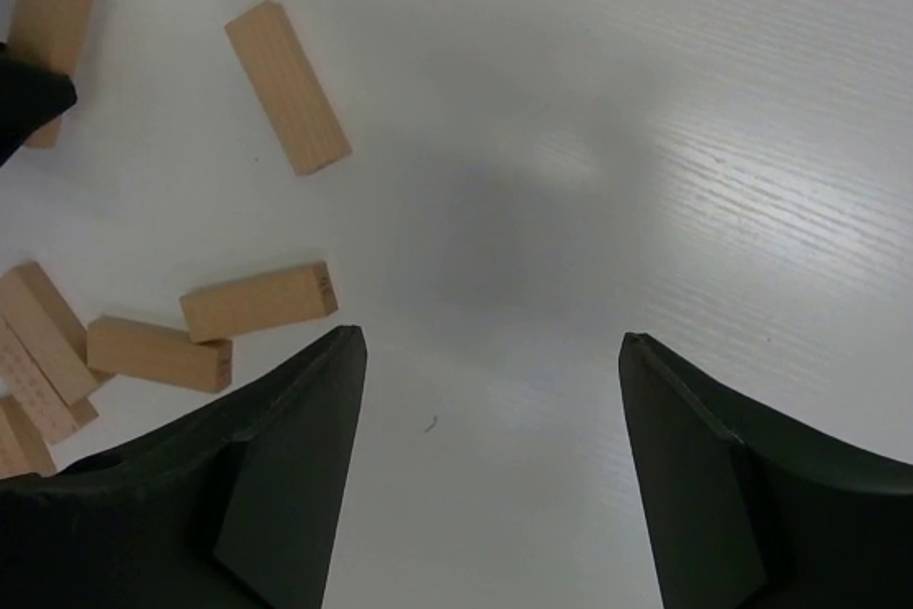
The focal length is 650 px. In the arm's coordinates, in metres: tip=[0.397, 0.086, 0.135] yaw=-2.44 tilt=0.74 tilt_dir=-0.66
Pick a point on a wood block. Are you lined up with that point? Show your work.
Wood block: at (265, 43)
Where the gripper would land, going straight down: (550, 256)
Error right in the picture: about -0.126 m
Error up in the picture: about 0.096 m
Picture right, in the arm's axes = (cos(yaw), sin(yaw)) = (cos(-2.44), sin(-2.44)) = (-0.764, -0.645)
Picture up, in the arm's axes = (-sin(yaw), cos(yaw)) = (0.645, -0.764)
Move = error right * picture right + error up * picture up = -0.126 * (-0.764, -0.645) + 0.096 * (0.645, -0.764) = (0.158, 0.008) m
Goal = tip + move = (0.397, 0.086) + (0.158, 0.008) = (0.555, 0.094) m
Distance to move = sqrt(0.158^2 + 0.008^2) = 0.158 m
Lined up (within 0.02 m)? 0.158 >= 0.02, so no
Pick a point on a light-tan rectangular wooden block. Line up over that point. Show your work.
Light-tan rectangular wooden block: at (13, 446)
Where the gripper would land, going straight down: (550, 256)
Error right in the picture: about -0.296 m
Error up in the picture: about -0.110 m
Picture right, in the arm's axes = (cos(yaw), sin(yaw)) = (cos(-2.44), sin(-2.44)) = (-0.764, -0.645)
Picture up, in the arm's axes = (-sin(yaw), cos(yaw)) = (0.645, -0.764)
Move = error right * picture right + error up * picture up = -0.296 * (-0.764, -0.645) + (-0.110) * (0.645, -0.764) = (0.155, 0.275) m
Goal = tip + move = (0.397, 0.086) + (0.155, 0.275) = (0.552, 0.361) m
Distance to move = sqrt(0.155^2 + 0.275^2) = 0.316 m
Already lined up (within 0.02 m)? 0.316 >= 0.02, so no
